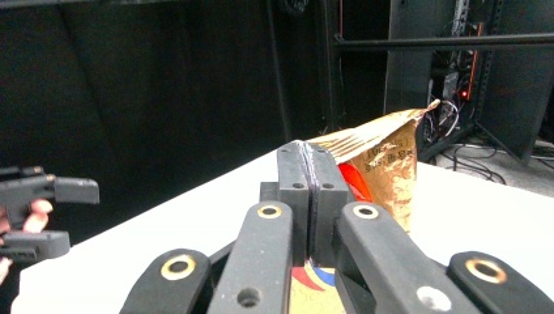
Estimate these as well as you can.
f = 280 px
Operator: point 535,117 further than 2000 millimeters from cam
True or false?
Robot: false
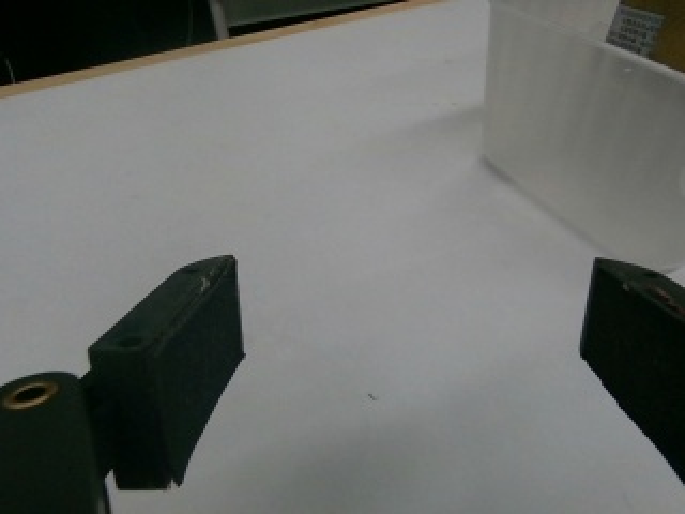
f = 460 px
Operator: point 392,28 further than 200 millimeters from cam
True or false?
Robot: true
